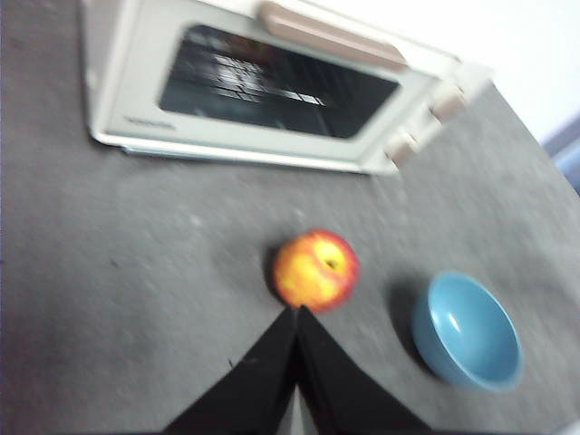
Measured against the claw, the bowl at pixel (466,339) lies right.
Measured against the claw, the apple at pixel (317,263) lies right.
Looking down the gripper's axis, the fingertips are behind the handle at pixel (285,23) by 0.223 m.
Seen from the wrist camera, the handle at pixel (285,23) is offset from the fingertips by 0.009 m left.
The bowl at pixel (466,339) lies ahead of the gripper tips, along the gripper axis, by 0.288 m.
Projected onto the approach axis, the distance from the fingertips to the apple at pixel (317,263) comes to 0.215 m.
In the camera picture, the vertical way to aim at the bowl at pixel (466,339) is down.
